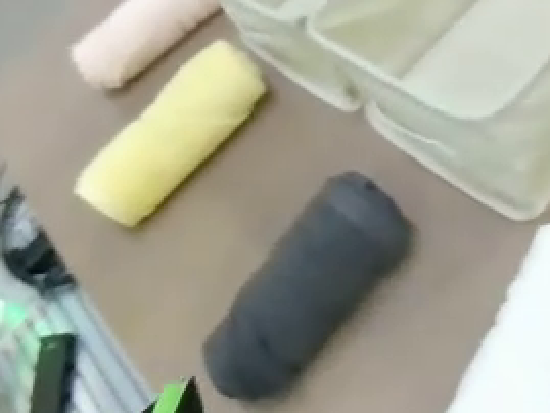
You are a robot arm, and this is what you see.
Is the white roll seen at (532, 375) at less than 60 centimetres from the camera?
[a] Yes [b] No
a

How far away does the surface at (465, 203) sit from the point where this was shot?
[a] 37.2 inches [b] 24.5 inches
b

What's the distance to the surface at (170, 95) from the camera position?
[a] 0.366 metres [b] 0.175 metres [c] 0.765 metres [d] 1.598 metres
c

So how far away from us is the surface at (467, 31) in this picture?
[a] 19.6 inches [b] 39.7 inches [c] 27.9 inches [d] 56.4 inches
c

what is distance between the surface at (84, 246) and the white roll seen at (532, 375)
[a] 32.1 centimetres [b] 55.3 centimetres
b

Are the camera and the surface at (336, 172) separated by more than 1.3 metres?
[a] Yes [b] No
b

